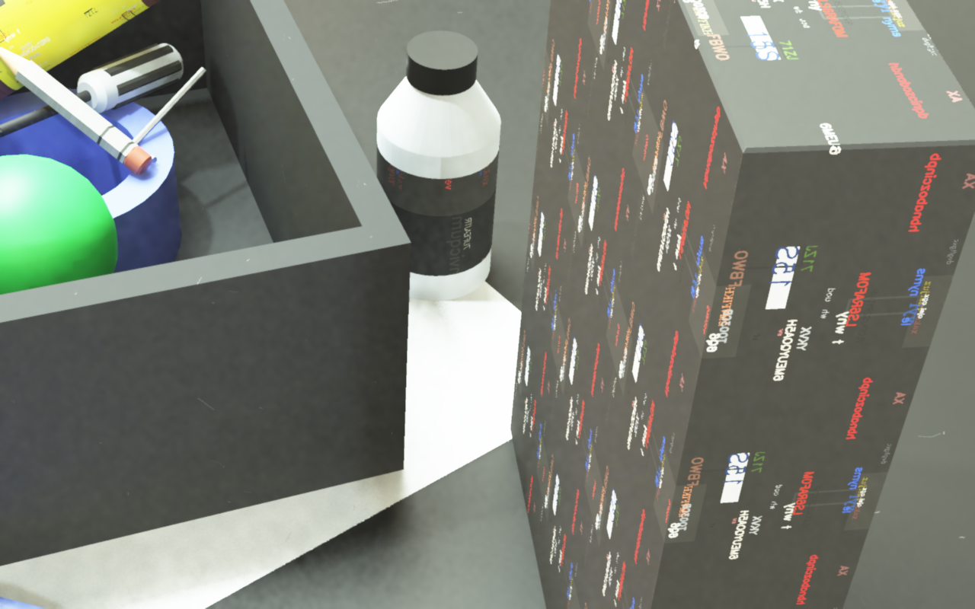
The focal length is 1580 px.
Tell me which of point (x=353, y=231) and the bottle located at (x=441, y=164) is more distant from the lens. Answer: bottle located at (x=441, y=164)
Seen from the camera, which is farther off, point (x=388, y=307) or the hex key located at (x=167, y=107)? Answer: hex key located at (x=167, y=107)
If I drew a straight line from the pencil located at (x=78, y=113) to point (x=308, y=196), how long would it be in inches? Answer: 4.8
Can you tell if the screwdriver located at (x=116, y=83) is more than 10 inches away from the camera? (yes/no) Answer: yes
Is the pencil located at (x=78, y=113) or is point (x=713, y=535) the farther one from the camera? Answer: pencil located at (x=78, y=113)
